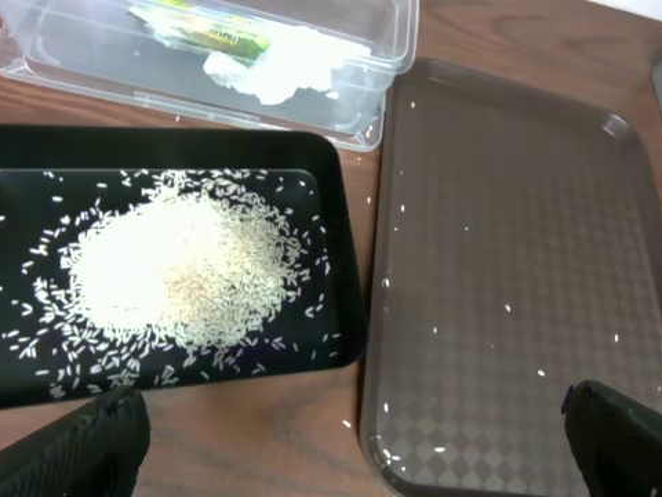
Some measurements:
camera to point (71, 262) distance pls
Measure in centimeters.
32.0 cm
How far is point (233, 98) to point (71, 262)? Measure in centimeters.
18.3 cm
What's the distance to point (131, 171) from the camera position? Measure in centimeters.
35.8 cm
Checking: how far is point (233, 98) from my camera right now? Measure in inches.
15.3 in
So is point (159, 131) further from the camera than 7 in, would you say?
yep
